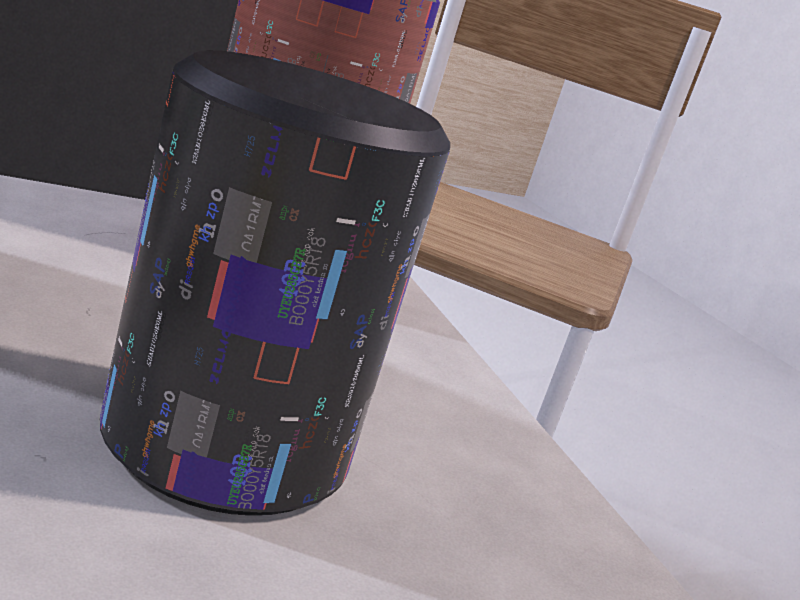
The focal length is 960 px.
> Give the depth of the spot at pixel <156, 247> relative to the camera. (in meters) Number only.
0.24
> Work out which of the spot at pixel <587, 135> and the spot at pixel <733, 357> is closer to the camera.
spot at pixel <733, 357>
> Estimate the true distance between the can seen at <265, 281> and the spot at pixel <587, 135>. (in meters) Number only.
3.70
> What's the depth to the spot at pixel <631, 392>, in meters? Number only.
2.31
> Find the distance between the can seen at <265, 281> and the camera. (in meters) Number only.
0.23
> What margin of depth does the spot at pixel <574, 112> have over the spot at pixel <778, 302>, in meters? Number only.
0.90
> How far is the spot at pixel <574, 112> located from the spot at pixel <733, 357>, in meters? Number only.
1.42
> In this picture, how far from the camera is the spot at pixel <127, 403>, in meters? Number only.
0.25
